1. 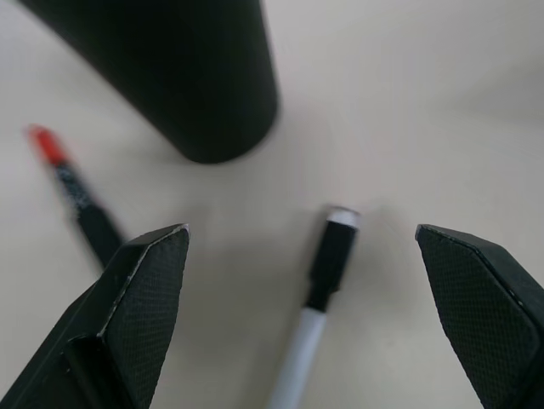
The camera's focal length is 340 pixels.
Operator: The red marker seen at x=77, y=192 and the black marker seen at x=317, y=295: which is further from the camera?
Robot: the red marker
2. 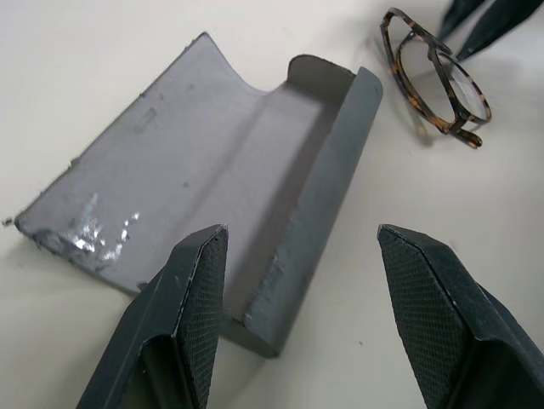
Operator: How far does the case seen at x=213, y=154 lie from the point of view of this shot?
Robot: approximately 18.4 cm
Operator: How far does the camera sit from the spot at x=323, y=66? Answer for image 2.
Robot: approximately 18.8 cm
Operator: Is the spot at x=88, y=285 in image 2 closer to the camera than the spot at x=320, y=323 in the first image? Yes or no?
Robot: no
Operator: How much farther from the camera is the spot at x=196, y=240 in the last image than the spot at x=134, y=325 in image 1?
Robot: 2.3 cm
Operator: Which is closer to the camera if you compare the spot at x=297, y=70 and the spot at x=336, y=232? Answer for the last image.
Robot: the spot at x=336, y=232
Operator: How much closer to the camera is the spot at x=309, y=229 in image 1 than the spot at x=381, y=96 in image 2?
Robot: 4.4 cm
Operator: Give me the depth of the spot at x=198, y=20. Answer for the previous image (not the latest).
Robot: approximately 9.8 cm
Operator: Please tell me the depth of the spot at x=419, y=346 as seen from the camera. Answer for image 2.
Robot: approximately 7.7 cm
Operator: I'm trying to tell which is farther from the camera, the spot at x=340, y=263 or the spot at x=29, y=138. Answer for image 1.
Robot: the spot at x=29, y=138
